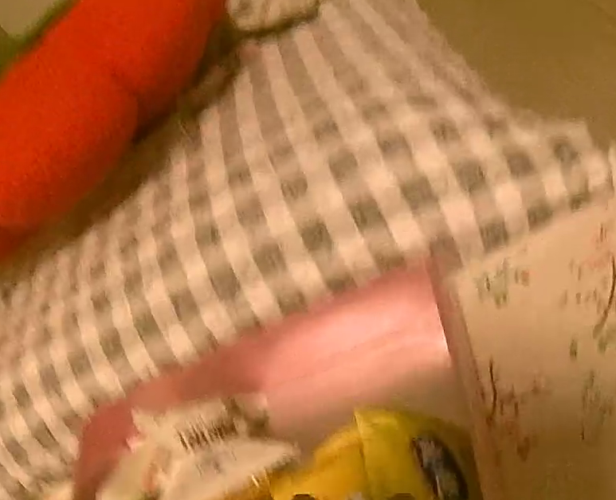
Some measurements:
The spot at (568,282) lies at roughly 11in from the camera.
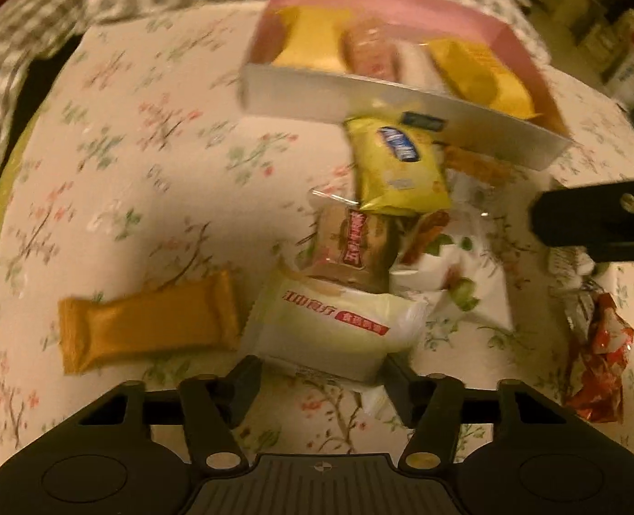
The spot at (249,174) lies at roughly 8in from the camera.
